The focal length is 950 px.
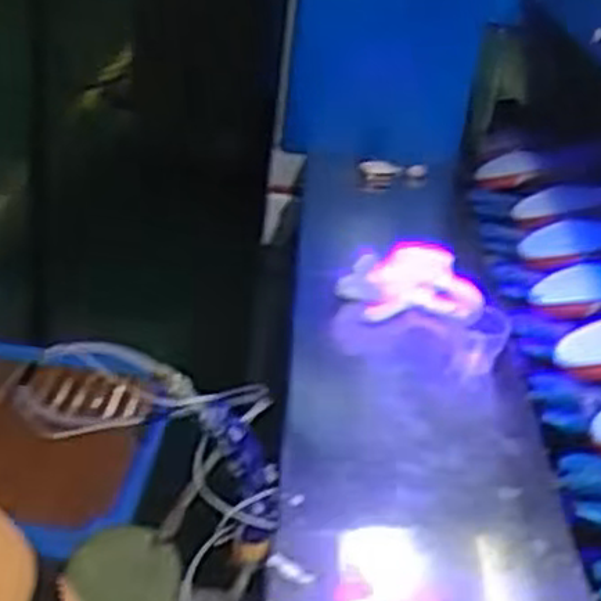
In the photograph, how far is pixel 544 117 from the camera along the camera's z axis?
1.51 m

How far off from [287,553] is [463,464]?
0.632ft

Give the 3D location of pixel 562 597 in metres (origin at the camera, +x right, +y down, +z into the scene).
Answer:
(0.195, 0.220, 0.713)

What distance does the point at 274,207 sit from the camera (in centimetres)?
152.1

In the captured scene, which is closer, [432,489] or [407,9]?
[432,489]

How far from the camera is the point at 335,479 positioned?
836mm

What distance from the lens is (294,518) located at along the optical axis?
774 millimetres

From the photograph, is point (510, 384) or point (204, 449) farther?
point (510, 384)

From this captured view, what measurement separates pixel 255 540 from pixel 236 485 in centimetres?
4.9

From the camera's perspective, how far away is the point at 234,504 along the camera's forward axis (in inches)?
27.94

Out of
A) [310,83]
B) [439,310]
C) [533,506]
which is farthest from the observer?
[310,83]

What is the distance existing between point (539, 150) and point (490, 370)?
0.74 metres

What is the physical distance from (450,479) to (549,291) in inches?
16.87

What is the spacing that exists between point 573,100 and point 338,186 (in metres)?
0.39

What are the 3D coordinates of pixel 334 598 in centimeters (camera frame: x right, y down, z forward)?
(2.6, 20.9, 70.1)

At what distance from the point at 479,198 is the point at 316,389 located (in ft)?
1.99

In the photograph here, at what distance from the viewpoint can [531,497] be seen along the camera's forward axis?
0.82m

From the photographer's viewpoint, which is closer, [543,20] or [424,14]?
[543,20]

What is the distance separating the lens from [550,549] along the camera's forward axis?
0.76 m

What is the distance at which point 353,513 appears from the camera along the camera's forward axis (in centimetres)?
78.9

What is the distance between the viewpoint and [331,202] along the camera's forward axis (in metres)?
1.48

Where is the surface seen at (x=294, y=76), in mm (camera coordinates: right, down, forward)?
(-12, -417, 1768)

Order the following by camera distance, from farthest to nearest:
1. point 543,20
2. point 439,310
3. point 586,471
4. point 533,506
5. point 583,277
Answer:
point 543,20
point 583,277
point 439,310
point 586,471
point 533,506
